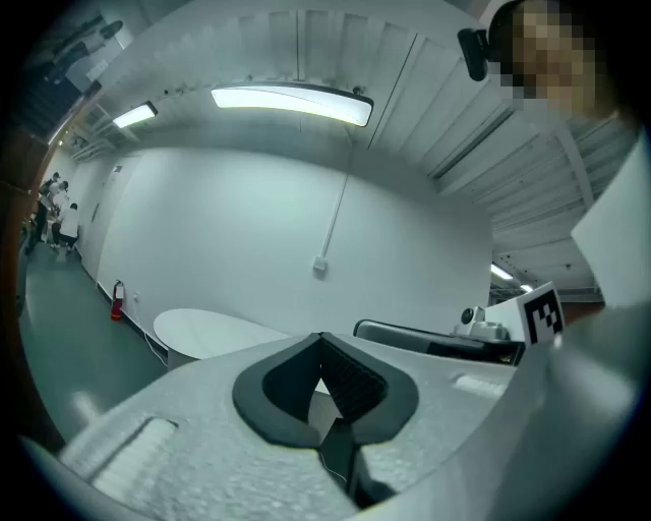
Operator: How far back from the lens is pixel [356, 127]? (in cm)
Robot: I'd estimate 116.4 centimeters.
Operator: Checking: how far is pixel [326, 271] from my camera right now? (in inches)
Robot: Roughly 45.3 inches.
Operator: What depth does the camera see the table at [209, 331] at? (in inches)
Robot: Maybe 27.3 inches.
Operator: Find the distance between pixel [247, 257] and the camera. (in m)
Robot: Estimated at 1.124 meters.
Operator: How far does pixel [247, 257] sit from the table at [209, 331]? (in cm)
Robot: Close to 59.9 centimeters.
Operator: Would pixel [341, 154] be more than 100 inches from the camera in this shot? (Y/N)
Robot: N
